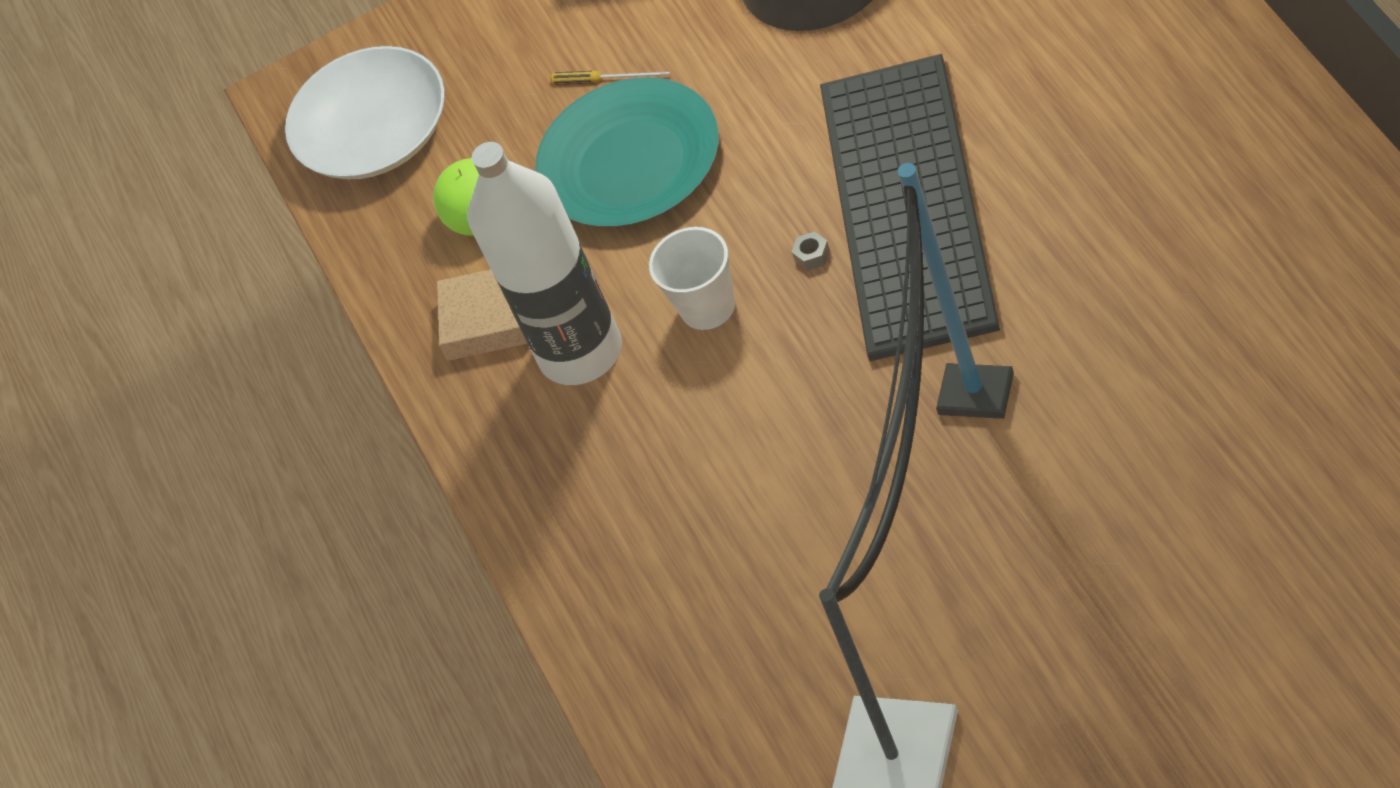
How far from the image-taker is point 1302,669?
2.78m

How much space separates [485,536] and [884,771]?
500 mm

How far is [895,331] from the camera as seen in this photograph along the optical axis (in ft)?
10.11

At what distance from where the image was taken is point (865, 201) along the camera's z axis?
10.449 ft

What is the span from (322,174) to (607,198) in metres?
0.32

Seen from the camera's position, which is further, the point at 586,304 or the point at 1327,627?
the point at 586,304

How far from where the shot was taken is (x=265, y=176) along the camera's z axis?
432.9 cm

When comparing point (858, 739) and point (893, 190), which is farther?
point (893, 190)

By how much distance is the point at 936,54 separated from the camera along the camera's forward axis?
3.29 meters

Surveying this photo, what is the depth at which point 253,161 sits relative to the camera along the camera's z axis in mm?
4350

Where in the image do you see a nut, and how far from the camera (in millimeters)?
(814, 257), 3159 millimeters

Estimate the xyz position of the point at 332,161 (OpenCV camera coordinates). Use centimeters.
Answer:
(-39.3, -24.9, 340.8)

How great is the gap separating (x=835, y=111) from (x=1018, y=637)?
65.9cm

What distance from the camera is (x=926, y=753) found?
2810 mm

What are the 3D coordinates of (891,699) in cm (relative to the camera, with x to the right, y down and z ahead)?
(17.1, 27.3, 285.2)

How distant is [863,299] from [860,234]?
7.9 centimetres

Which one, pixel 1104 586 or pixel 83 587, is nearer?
pixel 1104 586

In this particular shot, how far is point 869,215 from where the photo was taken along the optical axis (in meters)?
3.18

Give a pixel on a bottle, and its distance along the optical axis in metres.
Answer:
[541,269], 3.017 metres
